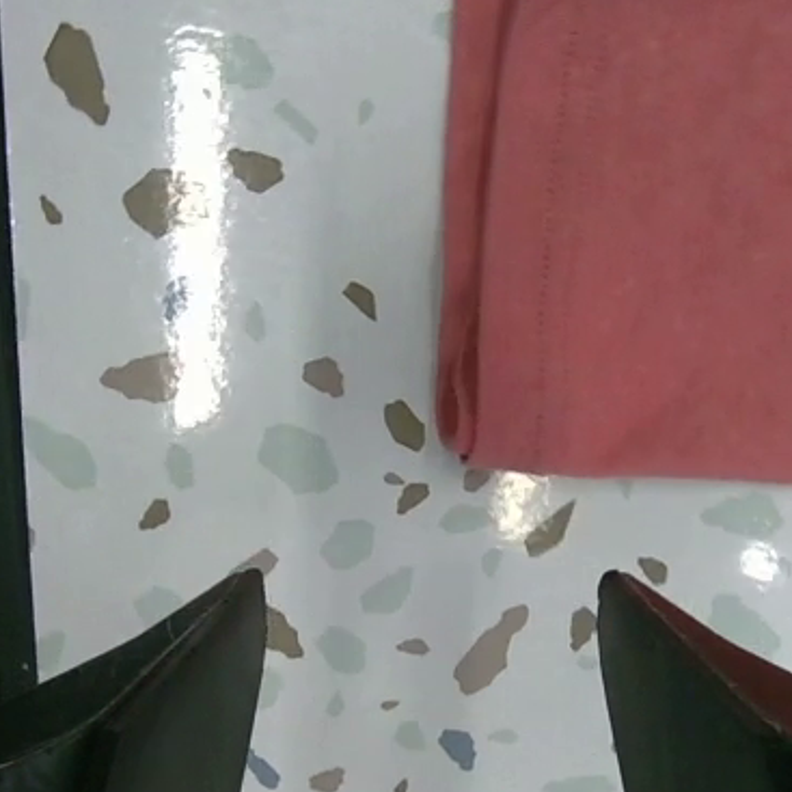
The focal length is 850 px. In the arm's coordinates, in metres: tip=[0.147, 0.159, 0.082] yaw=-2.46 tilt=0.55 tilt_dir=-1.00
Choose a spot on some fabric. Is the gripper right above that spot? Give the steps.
Fabric: at (775, 210)
Going straight down, the gripper lands at: (413, 472)
Gap right in the image ≈ 0.085 m
Gap up in the image ≈ 0.064 m
Image right, in the arm's axes = (cos(yaw), sin(yaw)) = (cos(-2.46), sin(-2.46)) = (-0.777, -0.630)
Image up, in the arm's axes = (-sin(yaw), cos(yaw)) = (0.630, -0.777)
Move = gap right × image right + gap up × image up = 0.085 × (-0.777, -0.630) + 0.064 × (0.630, -0.777) = (-0.026, -0.103) m
Goal = tip + move = (0.147, 0.159) + (-0.026, -0.103) = (0.121, 0.056) m
Distance to move = √((-0.026)² + (-0.103)²) = 0.106 m
Lined up (within 0.02 m)? 0.106 ≥ 0.02, so no
